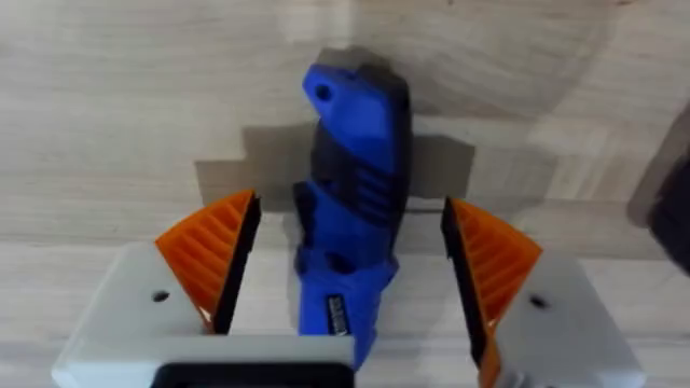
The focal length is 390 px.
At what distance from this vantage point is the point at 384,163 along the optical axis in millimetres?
175

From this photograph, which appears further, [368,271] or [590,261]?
[590,261]

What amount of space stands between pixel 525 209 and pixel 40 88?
10.45 inches

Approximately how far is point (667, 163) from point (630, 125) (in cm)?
4.1

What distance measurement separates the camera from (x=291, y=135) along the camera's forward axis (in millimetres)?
205

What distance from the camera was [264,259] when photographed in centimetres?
24.8

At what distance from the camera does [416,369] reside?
319mm

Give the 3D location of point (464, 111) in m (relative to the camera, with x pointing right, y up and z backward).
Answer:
(0.059, 0.040, -0.204)

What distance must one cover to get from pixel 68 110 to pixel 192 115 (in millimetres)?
58

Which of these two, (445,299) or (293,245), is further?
(445,299)

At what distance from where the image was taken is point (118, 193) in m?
0.216

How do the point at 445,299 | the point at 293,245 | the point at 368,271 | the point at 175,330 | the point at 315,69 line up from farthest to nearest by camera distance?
the point at 445,299 → the point at 293,245 → the point at 368,271 → the point at 315,69 → the point at 175,330

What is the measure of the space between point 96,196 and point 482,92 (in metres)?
0.214

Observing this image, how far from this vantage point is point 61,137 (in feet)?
0.648

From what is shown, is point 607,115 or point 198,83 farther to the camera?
point 607,115

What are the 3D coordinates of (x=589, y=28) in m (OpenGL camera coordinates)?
(0.113, 0.076, -0.186)

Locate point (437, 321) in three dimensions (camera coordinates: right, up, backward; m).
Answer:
(0.064, -0.098, -0.290)

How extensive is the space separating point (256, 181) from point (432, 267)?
0.422 ft

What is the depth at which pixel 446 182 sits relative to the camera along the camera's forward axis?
0.226 meters

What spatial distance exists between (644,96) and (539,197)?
74mm

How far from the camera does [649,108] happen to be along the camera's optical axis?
0.210m

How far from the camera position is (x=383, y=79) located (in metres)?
0.184

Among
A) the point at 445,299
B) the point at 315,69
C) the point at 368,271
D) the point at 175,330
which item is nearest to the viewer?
the point at 175,330
